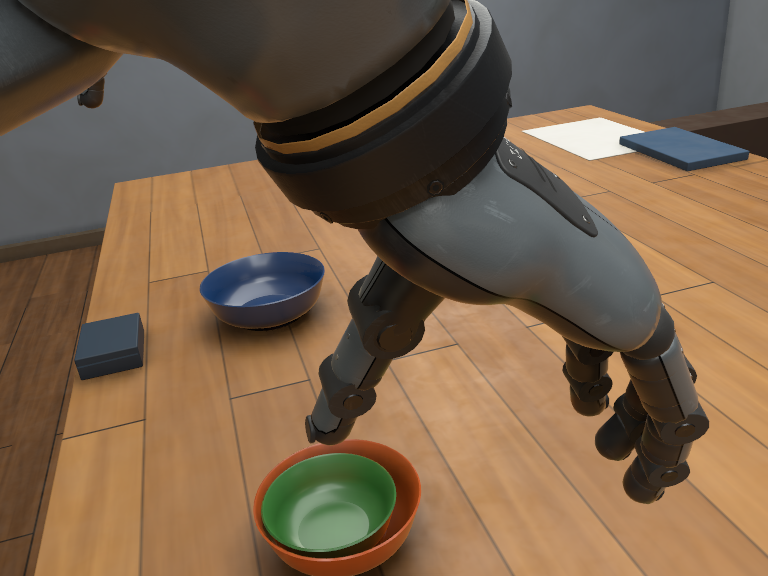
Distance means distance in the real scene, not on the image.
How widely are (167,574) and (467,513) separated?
0.245m

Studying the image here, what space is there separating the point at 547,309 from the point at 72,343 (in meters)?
2.625

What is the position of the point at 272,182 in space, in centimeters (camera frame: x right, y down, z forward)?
(-24.1, -22.8, 146.3)

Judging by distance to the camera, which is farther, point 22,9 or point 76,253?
point 76,253

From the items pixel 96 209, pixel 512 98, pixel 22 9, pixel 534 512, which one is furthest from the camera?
pixel 512 98

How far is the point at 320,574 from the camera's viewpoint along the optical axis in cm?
49.1

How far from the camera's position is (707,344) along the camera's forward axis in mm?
755

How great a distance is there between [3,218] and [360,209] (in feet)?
12.029

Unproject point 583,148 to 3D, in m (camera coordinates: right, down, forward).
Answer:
(0.434, -0.304, 1.473)

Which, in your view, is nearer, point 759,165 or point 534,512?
point 534,512

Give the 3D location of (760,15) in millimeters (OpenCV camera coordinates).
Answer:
(2115, -1531, 3801)

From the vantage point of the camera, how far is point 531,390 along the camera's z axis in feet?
2.323

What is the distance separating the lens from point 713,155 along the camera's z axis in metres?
1.300

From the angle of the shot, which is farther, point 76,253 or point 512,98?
point 512,98

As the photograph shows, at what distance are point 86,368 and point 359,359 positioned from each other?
659mm

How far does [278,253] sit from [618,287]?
2.637 ft

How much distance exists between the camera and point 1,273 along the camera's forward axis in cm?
319.4

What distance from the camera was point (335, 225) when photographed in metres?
1.194

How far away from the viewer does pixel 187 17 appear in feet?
0.403

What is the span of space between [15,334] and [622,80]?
344.4 cm

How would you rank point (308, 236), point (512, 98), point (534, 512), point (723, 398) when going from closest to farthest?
1. point (534, 512)
2. point (723, 398)
3. point (308, 236)
4. point (512, 98)

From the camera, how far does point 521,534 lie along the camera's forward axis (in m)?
0.538

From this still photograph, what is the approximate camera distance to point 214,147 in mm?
3460
